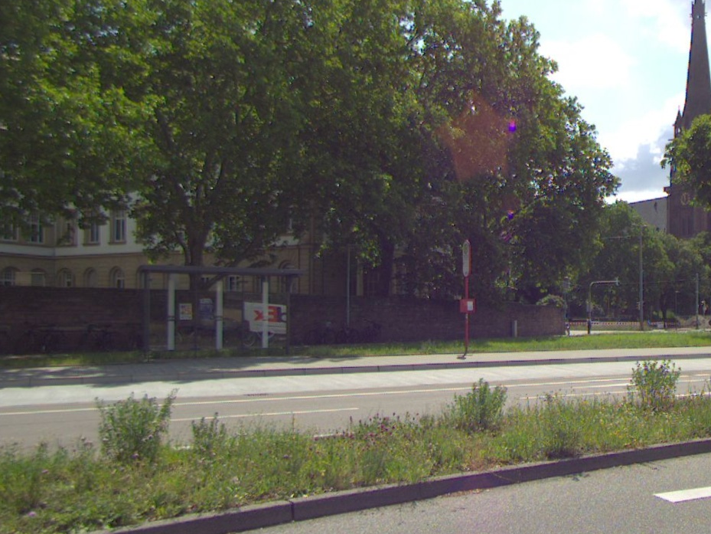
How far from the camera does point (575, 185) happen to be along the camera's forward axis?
49.9 metres

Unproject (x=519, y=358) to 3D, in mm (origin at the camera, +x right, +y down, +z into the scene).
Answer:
(4858, 2613, 21922)

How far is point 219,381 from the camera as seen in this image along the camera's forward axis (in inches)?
696

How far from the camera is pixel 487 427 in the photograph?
771 cm

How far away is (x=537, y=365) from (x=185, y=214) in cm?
1973

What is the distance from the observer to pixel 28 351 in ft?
82.0

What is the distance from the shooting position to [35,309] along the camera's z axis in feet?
93.6

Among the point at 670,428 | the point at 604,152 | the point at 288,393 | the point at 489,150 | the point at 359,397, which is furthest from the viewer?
the point at 604,152

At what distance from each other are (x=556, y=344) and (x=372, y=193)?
30.1ft

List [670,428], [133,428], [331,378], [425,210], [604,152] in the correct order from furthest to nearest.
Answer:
1. [604,152]
2. [425,210]
3. [331,378]
4. [670,428]
5. [133,428]

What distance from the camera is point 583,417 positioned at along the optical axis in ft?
25.5

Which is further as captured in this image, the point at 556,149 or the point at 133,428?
the point at 556,149

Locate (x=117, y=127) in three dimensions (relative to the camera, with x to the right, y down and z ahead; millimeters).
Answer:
(-6620, -3806, 23676)

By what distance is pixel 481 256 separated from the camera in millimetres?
40386

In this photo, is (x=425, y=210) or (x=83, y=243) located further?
(x=83, y=243)

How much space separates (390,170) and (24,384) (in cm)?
2078

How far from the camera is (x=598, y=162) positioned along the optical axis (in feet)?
160

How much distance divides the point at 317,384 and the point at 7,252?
5582cm

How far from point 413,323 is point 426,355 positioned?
20.6m

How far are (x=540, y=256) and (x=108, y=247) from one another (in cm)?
3551

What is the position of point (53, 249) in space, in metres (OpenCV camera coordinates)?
(-24.17, -1.23, 68.47)

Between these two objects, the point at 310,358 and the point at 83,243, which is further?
the point at 83,243

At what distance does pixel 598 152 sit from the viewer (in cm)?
4764
